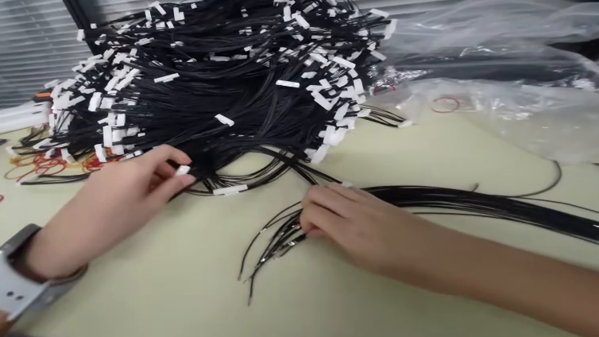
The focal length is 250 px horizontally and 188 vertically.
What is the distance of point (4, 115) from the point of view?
0.395 meters

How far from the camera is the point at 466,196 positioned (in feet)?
1.038

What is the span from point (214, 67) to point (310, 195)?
27.6 cm

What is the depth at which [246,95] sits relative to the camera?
334mm

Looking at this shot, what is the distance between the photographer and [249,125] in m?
0.353

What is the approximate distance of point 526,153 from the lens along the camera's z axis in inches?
15.23

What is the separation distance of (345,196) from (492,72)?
0.427 meters

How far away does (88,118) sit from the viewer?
33.4 centimetres

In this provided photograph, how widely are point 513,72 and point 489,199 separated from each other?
33.4 cm

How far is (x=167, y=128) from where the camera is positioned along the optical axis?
29.1 cm

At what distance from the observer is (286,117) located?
355 mm

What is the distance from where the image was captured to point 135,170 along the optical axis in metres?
0.173

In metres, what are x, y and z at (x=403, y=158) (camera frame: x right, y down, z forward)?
(0.123, -0.021, 0.360)

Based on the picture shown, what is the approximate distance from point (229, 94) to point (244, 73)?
4.6 cm

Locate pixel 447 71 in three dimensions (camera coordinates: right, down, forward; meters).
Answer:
(0.241, -0.215, 0.454)

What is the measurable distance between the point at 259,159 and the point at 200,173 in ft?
0.270

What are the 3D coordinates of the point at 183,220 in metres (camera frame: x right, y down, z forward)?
(-0.123, 0.073, 0.266)
